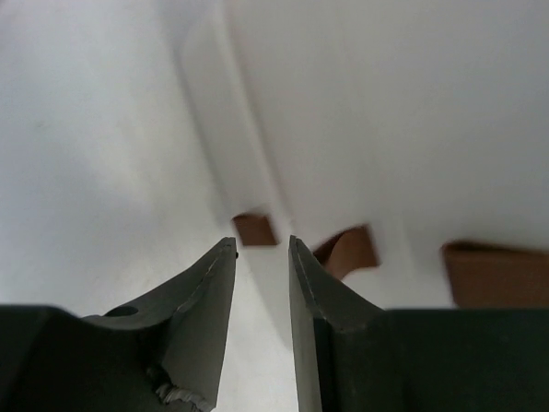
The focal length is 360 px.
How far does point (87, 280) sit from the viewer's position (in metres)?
0.23

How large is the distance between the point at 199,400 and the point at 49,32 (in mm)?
230

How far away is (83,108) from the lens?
0.732 feet

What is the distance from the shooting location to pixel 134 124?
0.775 feet

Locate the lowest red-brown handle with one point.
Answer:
(255, 229)

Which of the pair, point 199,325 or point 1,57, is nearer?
point 199,325

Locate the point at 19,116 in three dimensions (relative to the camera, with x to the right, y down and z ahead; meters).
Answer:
(-0.149, -0.052, 0.209)

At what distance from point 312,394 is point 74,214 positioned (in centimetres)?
20.8

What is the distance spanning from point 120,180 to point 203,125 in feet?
0.22

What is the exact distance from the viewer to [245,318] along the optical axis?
27.2 cm

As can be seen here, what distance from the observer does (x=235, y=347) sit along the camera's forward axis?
272mm

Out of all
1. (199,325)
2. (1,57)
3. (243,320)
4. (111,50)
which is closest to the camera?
(199,325)

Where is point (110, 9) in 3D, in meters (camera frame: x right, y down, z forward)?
(-0.104, -0.125, 0.227)

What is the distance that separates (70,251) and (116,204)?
4.0cm

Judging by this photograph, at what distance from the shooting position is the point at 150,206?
24.3 cm

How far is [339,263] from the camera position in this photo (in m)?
0.19

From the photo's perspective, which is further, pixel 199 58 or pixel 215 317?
pixel 199 58

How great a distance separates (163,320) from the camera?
2.56 inches
